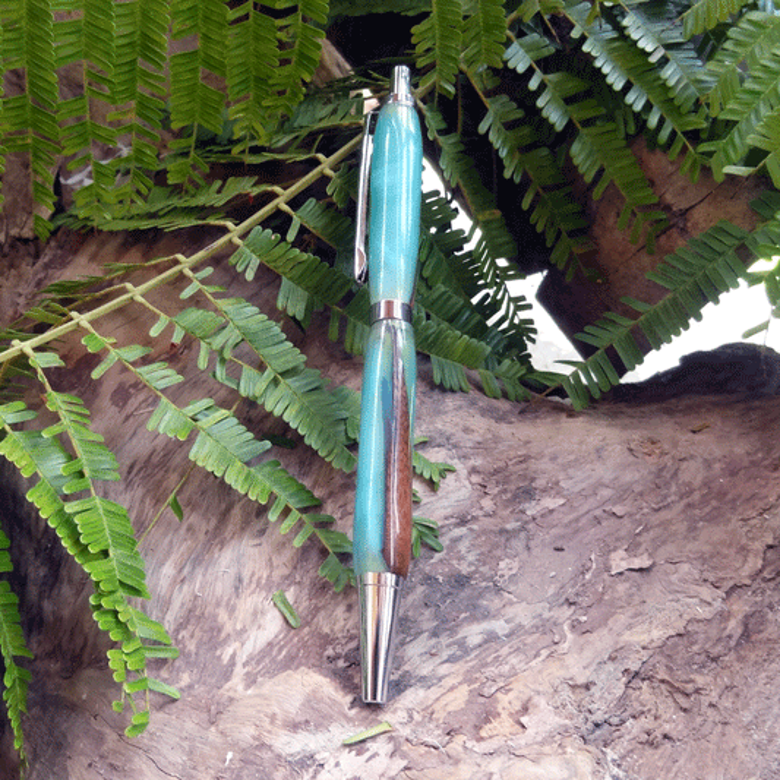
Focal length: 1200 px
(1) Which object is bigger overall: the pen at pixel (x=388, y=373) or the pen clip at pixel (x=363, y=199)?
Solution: The pen
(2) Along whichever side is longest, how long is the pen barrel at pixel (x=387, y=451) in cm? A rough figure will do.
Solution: 5 centimeters
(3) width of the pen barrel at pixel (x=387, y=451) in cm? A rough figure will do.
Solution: 1 centimeter
